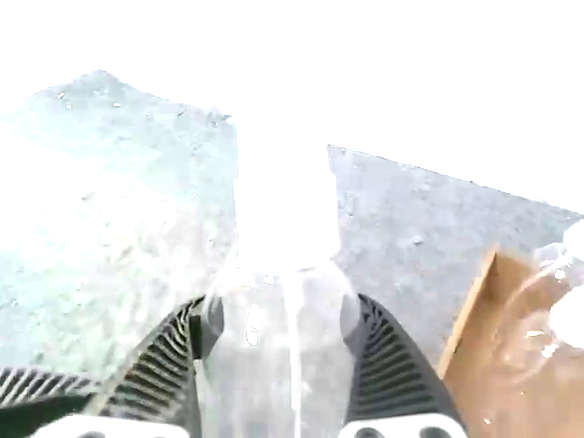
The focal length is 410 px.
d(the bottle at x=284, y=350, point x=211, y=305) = 1.0 inches
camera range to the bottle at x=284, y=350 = 4.0 inches
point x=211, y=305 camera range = 4.4 inches
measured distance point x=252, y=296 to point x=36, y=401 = 4.1 inches
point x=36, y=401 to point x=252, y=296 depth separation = 1.7 inches
